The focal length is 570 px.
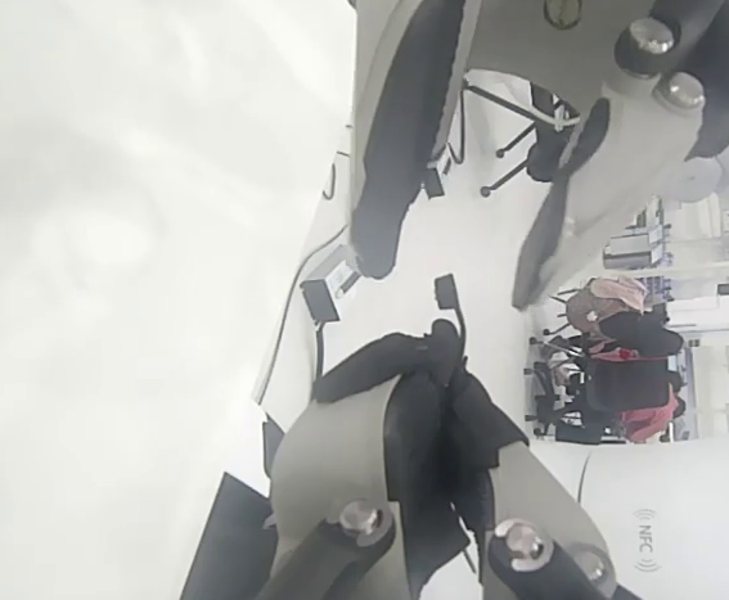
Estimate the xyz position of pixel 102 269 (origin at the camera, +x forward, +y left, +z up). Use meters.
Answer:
(0.326, 0.128, 0.010)

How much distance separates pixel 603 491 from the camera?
12.98 inches

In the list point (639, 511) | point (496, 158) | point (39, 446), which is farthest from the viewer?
point (496, 158)

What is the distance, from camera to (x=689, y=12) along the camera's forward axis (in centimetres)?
11.0

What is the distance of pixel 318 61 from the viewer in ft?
1.800

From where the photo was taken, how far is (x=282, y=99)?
49.2cm

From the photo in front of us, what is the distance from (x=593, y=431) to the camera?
3831 mm

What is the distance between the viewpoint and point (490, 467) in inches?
3.75

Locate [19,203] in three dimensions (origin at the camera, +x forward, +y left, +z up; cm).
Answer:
(29.7, 14.8, 3.7)

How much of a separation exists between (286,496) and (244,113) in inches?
15.66

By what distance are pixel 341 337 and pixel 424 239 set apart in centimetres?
83.3

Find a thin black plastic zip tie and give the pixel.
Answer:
(444, 335)

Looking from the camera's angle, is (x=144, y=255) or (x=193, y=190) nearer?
(x=144, y=255)

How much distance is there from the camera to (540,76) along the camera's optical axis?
143 mm

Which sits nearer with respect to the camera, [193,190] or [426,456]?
[426,456]

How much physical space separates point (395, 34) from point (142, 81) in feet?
0.990

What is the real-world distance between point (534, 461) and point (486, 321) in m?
3.110

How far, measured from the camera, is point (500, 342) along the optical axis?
3346mm
